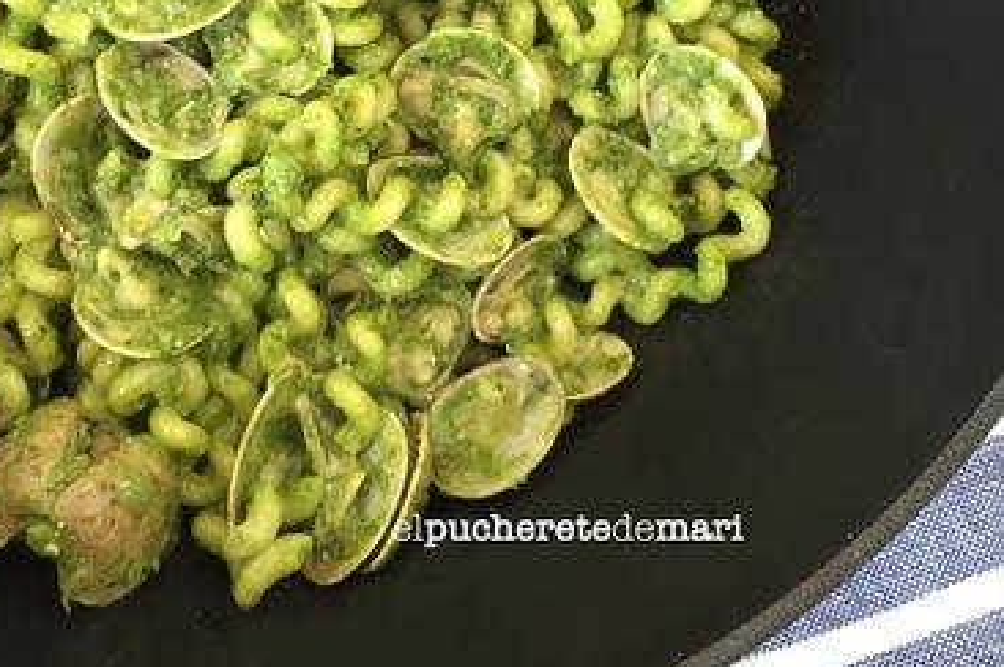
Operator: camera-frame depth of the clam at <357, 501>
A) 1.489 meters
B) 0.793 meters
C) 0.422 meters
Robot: C
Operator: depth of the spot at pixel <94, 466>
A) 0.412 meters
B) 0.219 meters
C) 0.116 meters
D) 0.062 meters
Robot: A
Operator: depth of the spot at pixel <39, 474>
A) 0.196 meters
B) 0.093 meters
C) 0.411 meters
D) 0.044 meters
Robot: C
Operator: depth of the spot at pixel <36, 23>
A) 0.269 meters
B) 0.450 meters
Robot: B
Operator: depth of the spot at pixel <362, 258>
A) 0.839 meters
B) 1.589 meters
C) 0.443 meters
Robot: C
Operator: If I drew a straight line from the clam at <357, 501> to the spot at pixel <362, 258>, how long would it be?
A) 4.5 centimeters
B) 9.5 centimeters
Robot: A
